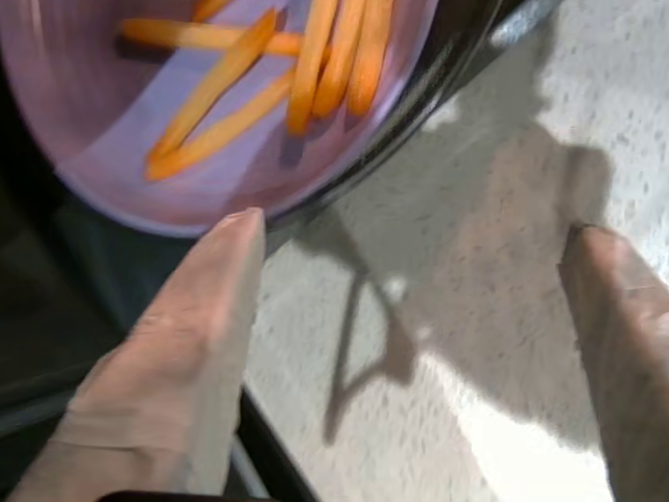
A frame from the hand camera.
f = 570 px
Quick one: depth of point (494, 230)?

Approximately 251 millimetres

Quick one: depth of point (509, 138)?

Approximately 246 millimetres

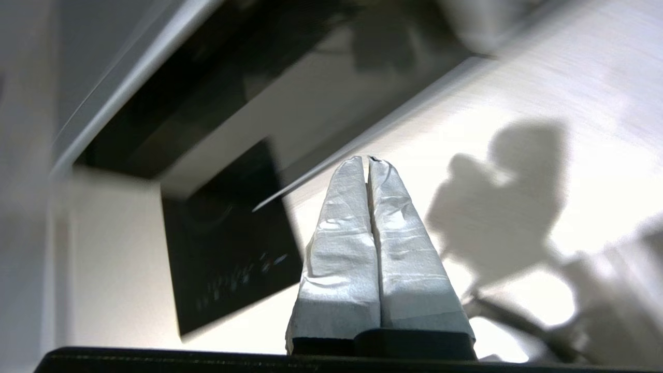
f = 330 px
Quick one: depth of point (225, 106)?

Approximately 289 millimetres

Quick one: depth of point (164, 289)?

Approximately 620 millimetres

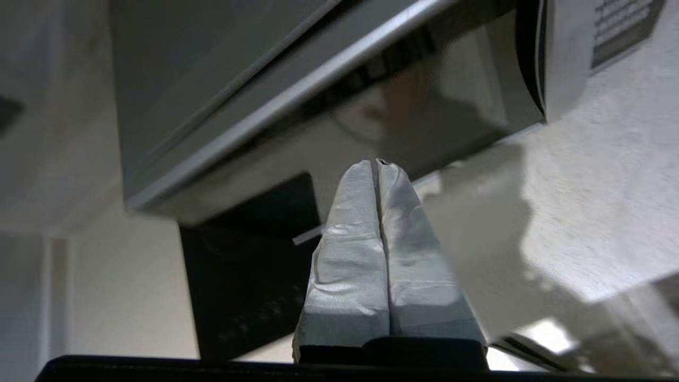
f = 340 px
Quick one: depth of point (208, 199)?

Approximately 315 millimetres

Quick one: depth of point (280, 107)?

Approximately 234 millimetres

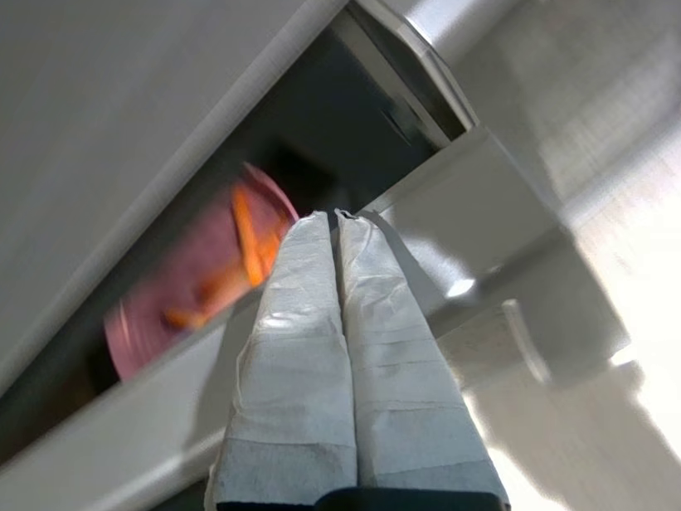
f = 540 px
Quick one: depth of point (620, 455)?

Approximately 340 millimetres

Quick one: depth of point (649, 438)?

Approximately 336 millimetres

